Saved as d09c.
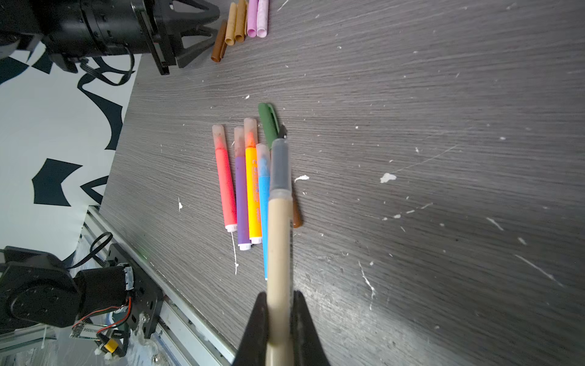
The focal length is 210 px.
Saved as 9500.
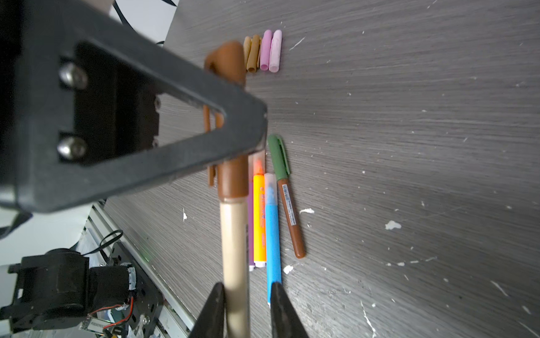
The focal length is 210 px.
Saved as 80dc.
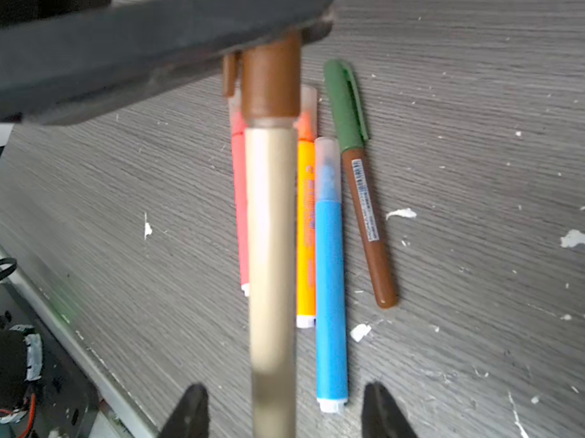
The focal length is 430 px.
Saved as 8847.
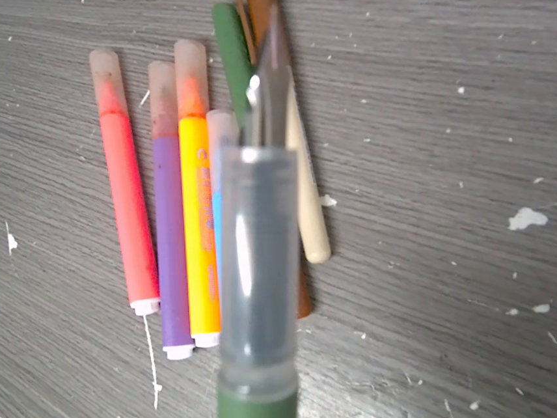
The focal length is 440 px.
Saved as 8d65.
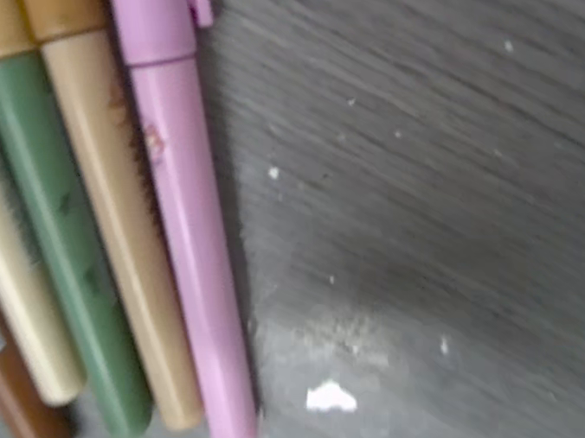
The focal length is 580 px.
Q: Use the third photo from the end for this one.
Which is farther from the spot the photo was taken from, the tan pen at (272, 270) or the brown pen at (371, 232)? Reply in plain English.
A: It's the brown pen.
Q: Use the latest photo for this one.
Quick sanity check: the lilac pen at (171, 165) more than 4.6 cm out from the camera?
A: yes
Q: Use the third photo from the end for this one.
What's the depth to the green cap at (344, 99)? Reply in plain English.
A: I'd say 23.9 cm.
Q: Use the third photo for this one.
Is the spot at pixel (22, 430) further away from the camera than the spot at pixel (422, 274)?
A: yes
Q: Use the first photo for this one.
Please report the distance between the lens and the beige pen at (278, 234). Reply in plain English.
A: I'd estimate 8.0 cm.
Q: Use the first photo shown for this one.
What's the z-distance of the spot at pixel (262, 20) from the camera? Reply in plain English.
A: Roughly 25.6 cm from the viewpoint.
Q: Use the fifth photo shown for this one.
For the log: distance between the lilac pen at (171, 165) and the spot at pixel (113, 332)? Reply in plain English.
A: roughly 3.8 cm
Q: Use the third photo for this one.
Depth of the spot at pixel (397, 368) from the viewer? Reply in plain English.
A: Close to 21.3 cm.
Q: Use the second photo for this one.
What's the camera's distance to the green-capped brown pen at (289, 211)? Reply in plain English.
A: It's about 22.3 cm away.
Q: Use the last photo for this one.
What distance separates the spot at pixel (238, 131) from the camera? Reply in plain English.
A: Looks like 11.6 cm.
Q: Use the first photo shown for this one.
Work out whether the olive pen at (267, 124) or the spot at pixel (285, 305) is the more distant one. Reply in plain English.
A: I'd go with the olive pen at (267, 124).
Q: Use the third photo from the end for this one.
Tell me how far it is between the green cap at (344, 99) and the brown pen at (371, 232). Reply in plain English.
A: The distance is about 7.4 cm.
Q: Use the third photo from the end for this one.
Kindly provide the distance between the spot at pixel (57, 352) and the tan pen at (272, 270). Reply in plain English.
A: It comes to 33.6 cm.
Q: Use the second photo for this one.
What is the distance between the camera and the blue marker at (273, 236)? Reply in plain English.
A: Roughly 22.4 cm.
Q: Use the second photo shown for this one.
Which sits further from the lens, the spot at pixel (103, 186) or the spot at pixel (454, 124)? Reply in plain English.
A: My answer is the spot at pixel (454, 124).
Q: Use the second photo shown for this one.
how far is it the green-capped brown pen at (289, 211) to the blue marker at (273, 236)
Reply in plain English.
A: 3.1 cm
